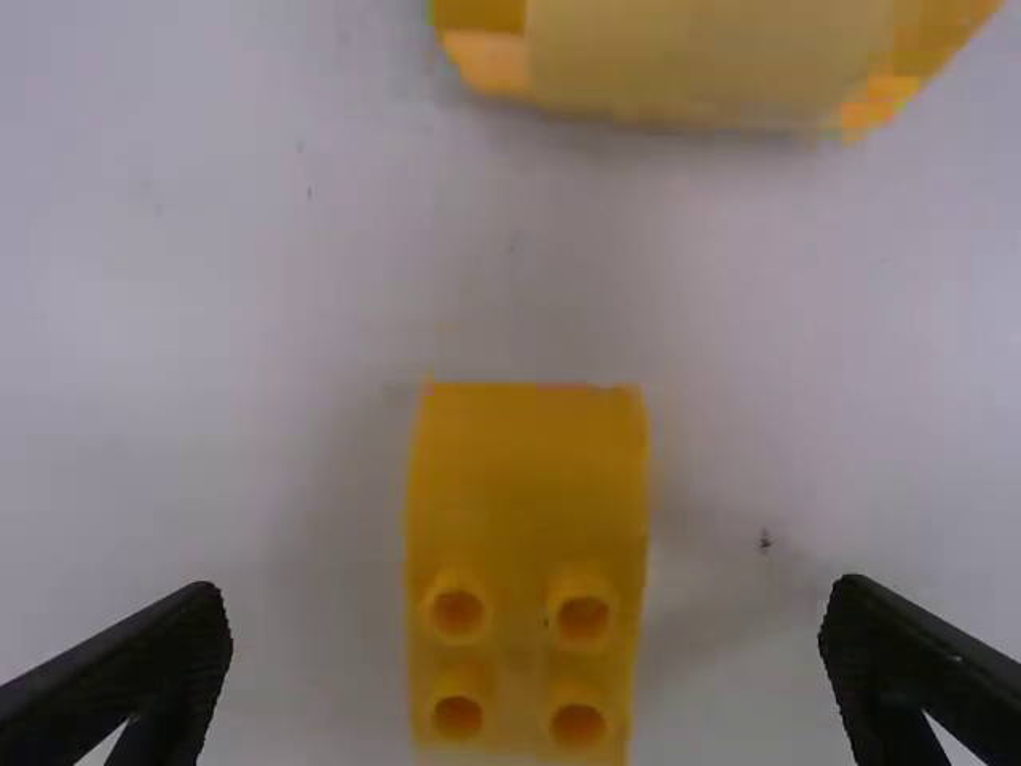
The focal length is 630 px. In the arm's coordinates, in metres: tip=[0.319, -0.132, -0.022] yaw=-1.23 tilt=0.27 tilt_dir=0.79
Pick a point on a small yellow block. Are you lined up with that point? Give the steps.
Small yellow block: pixel (528, 495)
Going straight down, the gripper lands at: (527, 615)
Gap right in the picture ≈ 0.001 m
Gap up in the picture ≈ 0.025 m
Picture right, in the arm's axes = (cos(yaw), sin(yaw)) = (cos(-1.23), sin(-1.23)) = (0.334, -0.942)
Picture up, in the arm's axes = (-sin(yaw), cos(yaw)) = (0.942, 0.334)
Move = gap right × picture right + gap up × picture up = 0.001 × (0.334, -0.942) + 0.025 × (0.942, 0.334) = (0.024, 0.007) m
New position = tip + move = (0.319, -0.132) + (0.024, 0.007) = (0.343, -0.125) m
Distance to move = √(0.024² + 0.007²) = 0.025 m
Lined up (within 0.02 m)? 0.025 ≥ 0.02, so no
